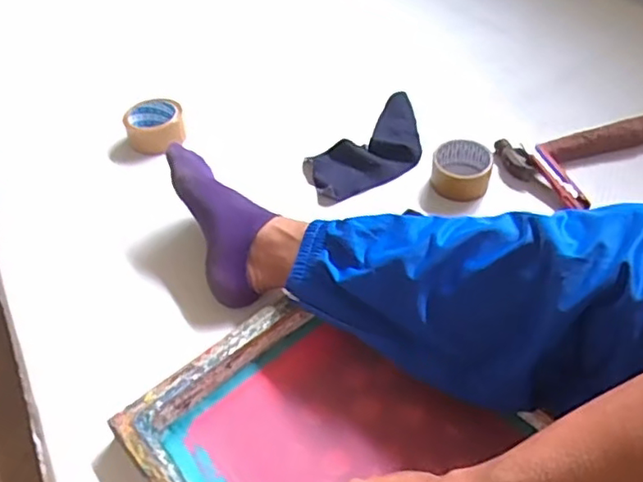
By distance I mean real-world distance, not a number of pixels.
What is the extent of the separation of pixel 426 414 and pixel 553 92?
2.148 feet

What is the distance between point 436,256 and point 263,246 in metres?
0.218

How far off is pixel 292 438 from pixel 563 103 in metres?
0.757

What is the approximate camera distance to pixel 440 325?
1.942ft

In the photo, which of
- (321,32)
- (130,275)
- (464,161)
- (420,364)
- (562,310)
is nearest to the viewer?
(562,310)

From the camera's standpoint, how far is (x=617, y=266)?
49.2cm

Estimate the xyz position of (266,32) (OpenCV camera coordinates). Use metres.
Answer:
(-0.119, -0.449, 1.300)

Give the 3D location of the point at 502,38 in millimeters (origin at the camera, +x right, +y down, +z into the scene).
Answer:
(304, -341, 1016)

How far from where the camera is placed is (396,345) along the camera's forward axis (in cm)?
62.2

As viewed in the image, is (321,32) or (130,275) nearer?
(130,275)

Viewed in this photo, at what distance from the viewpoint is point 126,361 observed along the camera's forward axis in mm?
714

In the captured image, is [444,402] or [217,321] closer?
[444,402]

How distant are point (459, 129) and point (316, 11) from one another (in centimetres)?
37.2

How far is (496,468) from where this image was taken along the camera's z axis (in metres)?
0.414

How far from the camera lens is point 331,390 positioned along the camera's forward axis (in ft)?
2.180

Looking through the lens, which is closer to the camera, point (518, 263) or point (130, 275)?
point (518, 263)

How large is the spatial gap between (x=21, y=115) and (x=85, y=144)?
0.179m

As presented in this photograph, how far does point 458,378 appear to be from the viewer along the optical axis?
1.975 feet

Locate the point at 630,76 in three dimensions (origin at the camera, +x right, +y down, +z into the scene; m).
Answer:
(0.515, -0.274, 1.008)

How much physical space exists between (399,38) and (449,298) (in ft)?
2.275

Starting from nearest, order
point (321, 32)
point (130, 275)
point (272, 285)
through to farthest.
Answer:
1. point (272, 285)
2. point (130, 275)
3. point (321, 32)

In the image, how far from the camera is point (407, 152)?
896 millimetres

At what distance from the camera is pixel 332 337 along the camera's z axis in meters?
0.692
